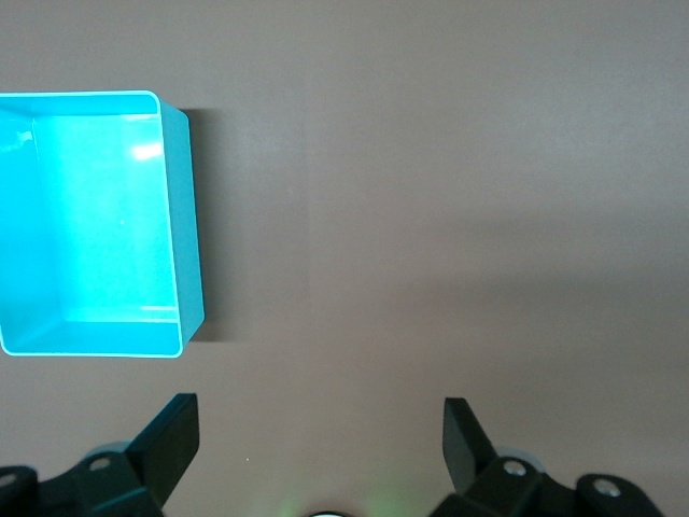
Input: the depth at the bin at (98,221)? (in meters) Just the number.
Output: 0.600
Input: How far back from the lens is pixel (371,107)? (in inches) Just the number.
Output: 21.7
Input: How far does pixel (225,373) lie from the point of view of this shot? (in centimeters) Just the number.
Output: 64.2
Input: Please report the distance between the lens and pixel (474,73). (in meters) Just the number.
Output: 0.538
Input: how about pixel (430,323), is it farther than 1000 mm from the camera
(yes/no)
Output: No
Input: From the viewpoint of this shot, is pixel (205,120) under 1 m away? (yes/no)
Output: Yes
